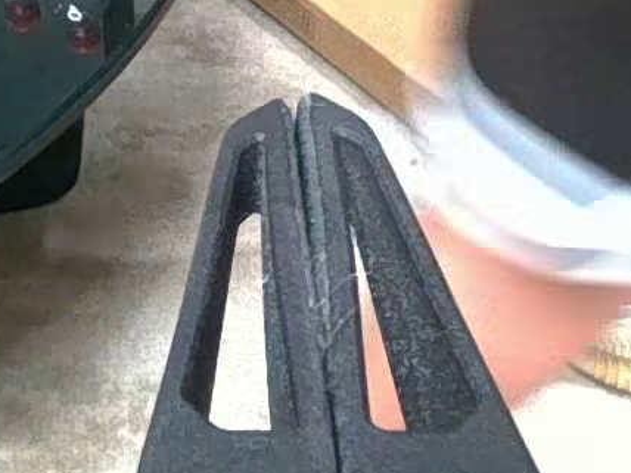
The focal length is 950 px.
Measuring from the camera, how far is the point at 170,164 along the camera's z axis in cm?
105.6

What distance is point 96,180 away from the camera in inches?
40.61

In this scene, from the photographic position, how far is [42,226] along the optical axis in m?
0.987

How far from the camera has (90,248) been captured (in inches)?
38.44

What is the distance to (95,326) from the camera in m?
0.919

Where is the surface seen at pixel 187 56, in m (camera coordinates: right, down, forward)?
(-0.166, -0.227, 1.169)

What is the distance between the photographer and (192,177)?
1043 mm

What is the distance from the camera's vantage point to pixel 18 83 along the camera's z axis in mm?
532

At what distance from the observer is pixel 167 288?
0.953m

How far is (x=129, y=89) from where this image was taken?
3.685 feet

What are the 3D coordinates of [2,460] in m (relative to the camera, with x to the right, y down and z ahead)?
(-0.280, 0.197, 0.823)

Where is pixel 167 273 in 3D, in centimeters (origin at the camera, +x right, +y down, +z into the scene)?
(-15.7, 3.7, 96.2)
